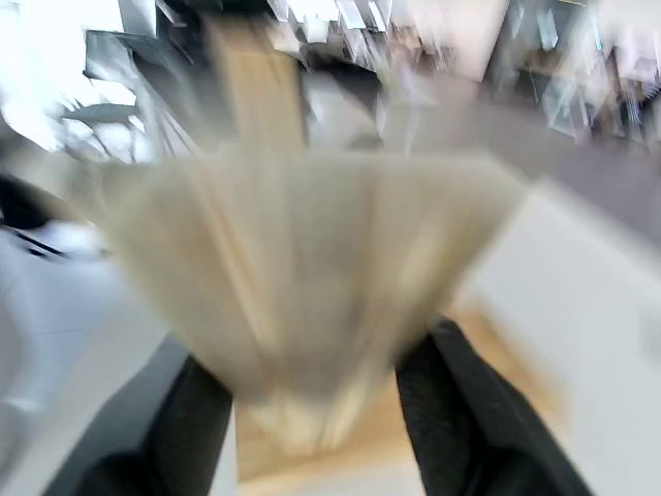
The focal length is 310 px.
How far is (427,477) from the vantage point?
0.070 meters

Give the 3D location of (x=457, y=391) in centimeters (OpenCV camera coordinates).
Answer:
(2.5, 2.2, 6.1)

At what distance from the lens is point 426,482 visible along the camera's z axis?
71 millimetres

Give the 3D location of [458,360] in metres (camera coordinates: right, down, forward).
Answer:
(0.027, 0.018, 0.065)

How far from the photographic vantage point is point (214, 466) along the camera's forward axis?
7.2 centimetres

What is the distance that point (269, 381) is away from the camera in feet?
0.234

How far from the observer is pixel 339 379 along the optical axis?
72mm

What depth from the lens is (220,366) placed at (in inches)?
2.70

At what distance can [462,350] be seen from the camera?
67 millimetres

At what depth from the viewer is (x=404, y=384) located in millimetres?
77

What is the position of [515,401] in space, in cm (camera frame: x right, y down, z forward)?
(3.6, 2.4, 6.0)

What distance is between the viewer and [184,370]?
0.061 meters
